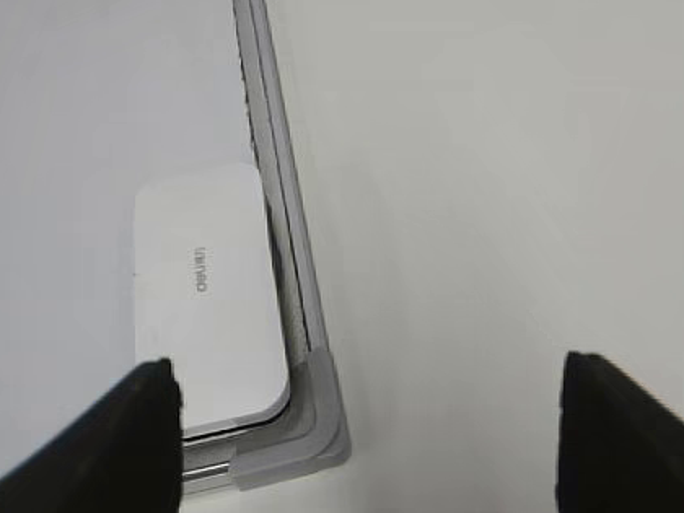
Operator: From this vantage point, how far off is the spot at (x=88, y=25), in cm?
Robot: It's 51.5 cm away.
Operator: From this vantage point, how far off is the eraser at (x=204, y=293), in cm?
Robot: It's 36.7 cm away.
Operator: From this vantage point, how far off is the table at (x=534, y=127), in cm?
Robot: It's 43.3 cm away.
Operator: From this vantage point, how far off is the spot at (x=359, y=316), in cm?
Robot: It's 38.1 cm away.
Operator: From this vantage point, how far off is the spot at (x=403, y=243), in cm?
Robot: It's 40.1 cm away.
